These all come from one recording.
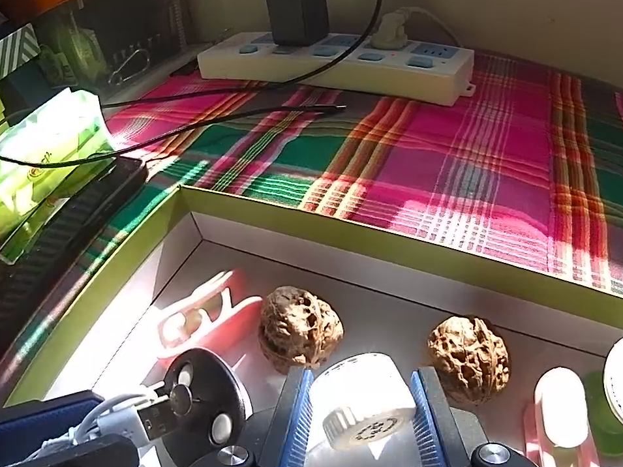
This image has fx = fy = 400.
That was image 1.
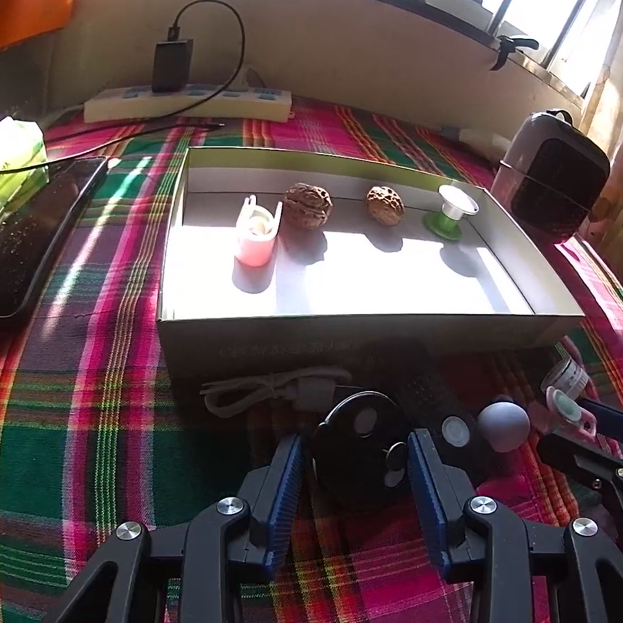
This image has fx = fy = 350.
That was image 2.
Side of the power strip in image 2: left.
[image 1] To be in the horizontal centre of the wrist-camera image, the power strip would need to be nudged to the left.
